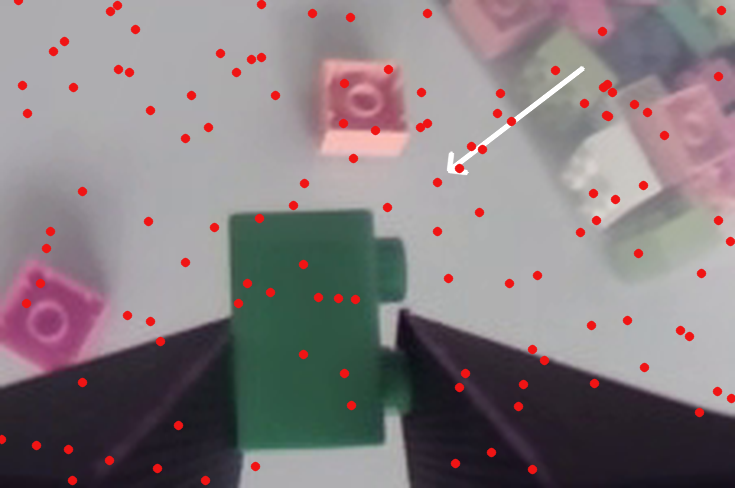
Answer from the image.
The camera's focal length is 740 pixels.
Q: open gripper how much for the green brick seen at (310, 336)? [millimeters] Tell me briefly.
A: Probably around 20 mm.
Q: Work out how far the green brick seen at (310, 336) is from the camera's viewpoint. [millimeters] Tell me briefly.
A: Close to 97 mm.
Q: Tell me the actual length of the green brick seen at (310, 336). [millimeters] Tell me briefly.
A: That's around 32 mm.
